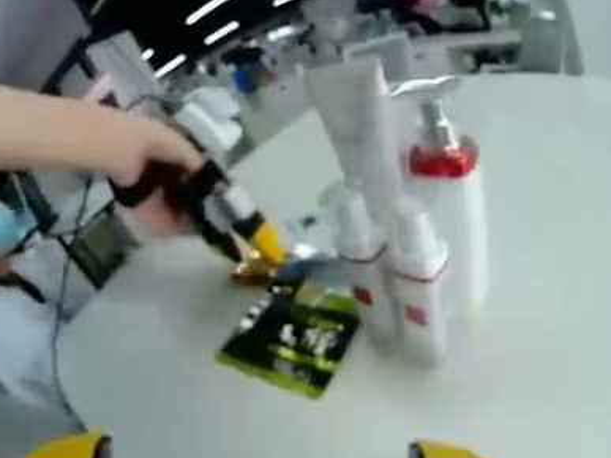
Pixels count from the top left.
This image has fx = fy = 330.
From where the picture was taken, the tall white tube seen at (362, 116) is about 0.188 m away.
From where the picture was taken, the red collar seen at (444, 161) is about 0.170 m away.
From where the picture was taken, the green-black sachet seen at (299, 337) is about 0.270 m away.
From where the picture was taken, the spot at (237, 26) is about 3.855 m away.
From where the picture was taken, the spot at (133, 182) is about 0.273 m away.
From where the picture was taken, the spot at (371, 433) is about 0.179 m away.
